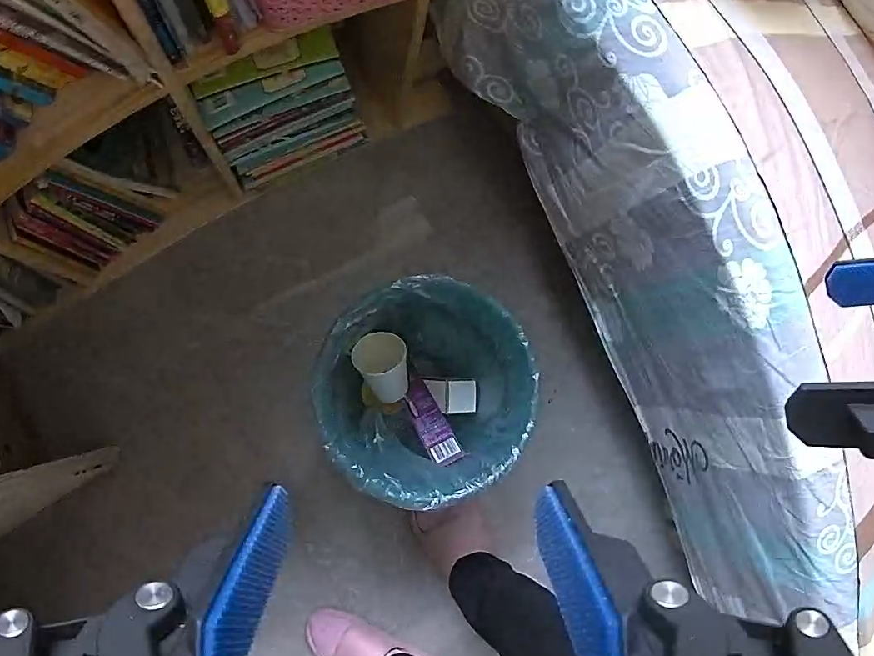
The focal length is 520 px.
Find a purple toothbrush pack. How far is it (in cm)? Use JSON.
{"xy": [432, 423], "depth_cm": 69.3}
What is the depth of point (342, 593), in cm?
78.7
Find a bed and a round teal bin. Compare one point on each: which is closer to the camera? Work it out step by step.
Bed: pixel (745, 146), depth: about 38.6 cm
Round teal bin: pixel (499, 450), depth: about 57.6 cm
Depths: 38.6 < 57.6
Closer: bed
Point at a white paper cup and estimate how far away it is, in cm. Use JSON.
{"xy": [382, 364], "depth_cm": 69.7}
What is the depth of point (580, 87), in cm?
47.4
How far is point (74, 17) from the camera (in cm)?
25.2
